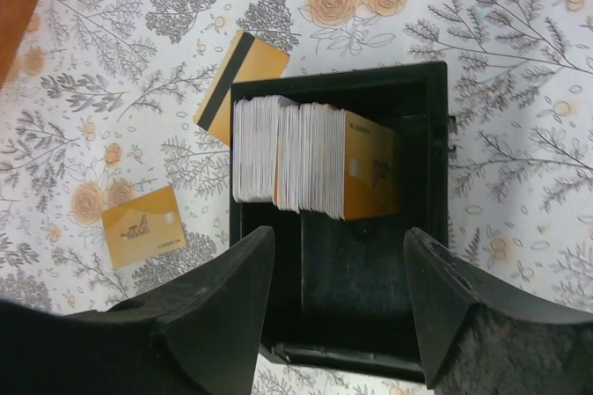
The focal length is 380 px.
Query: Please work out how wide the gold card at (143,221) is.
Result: 2.1 inches
